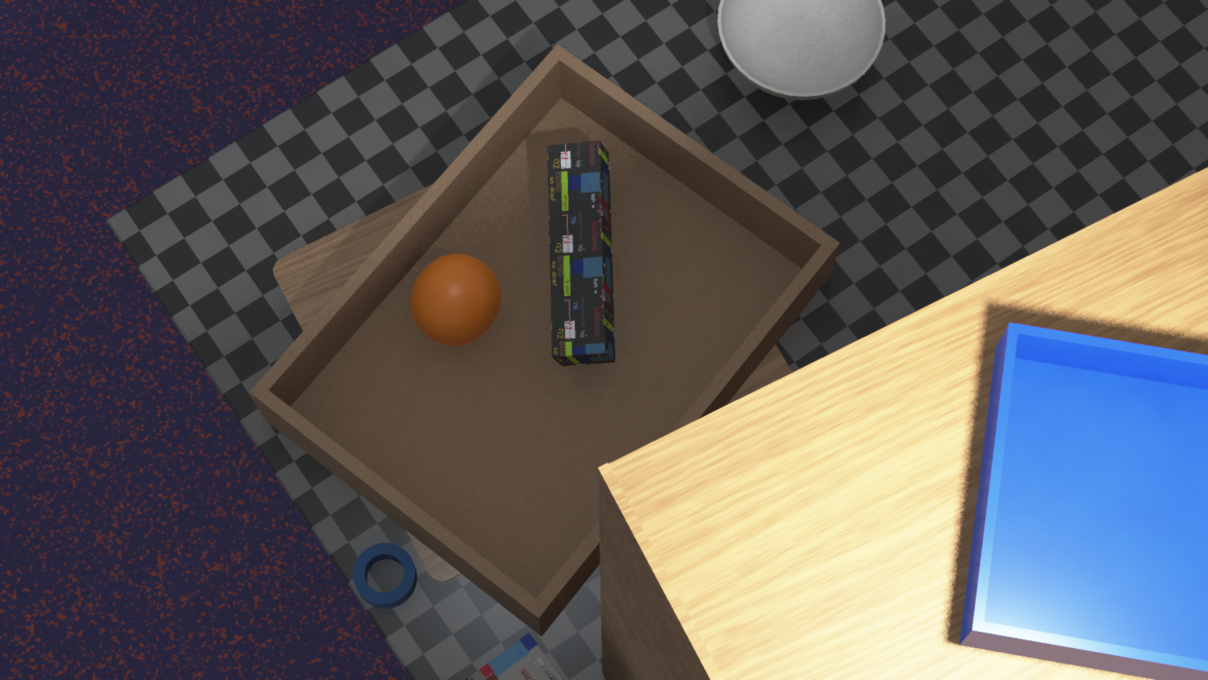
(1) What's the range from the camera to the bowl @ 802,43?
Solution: 1.81 m
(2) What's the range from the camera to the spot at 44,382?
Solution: 2.49 m
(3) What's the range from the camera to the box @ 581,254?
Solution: 1.68 m
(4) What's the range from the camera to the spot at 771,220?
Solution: 1.70 m
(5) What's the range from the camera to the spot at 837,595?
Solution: 1.03 m
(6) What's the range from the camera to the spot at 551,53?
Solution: 1.73 m
